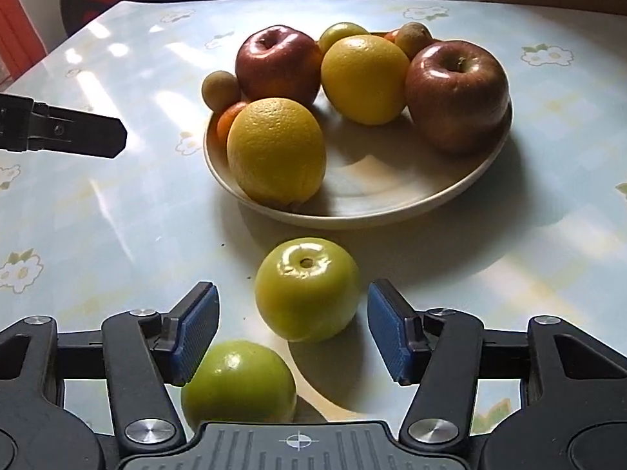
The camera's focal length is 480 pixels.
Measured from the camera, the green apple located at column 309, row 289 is 19.4 cm away.
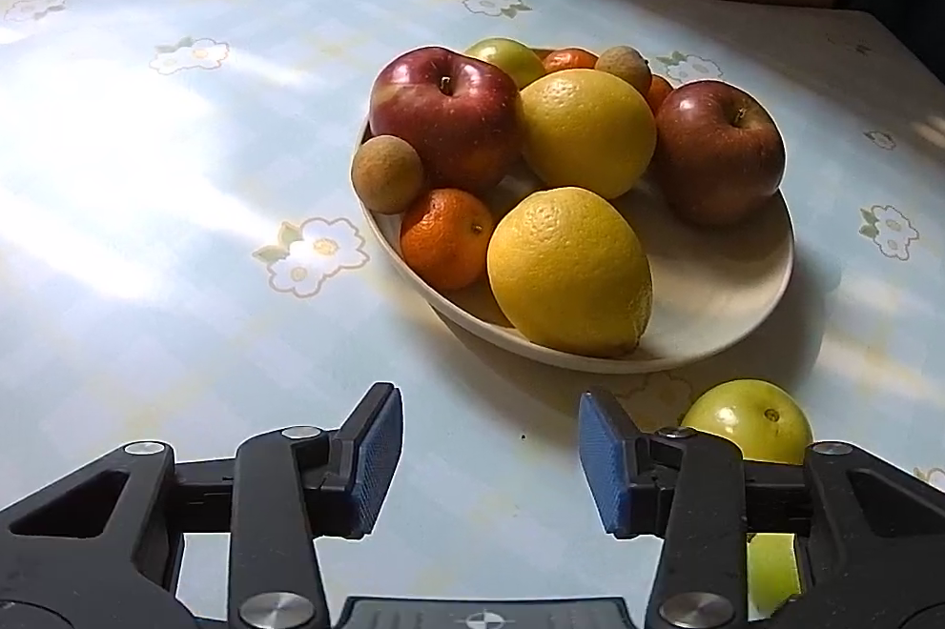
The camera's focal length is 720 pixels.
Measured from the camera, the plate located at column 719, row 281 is 31.0 cm away.
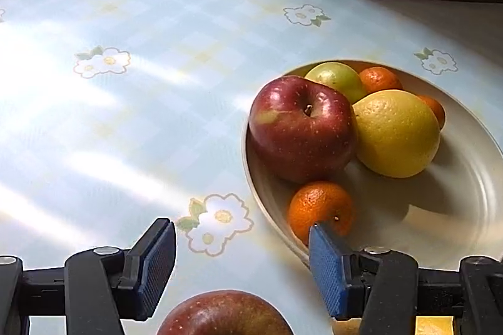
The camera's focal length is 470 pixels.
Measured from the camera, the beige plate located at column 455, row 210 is 30.2 cm away.
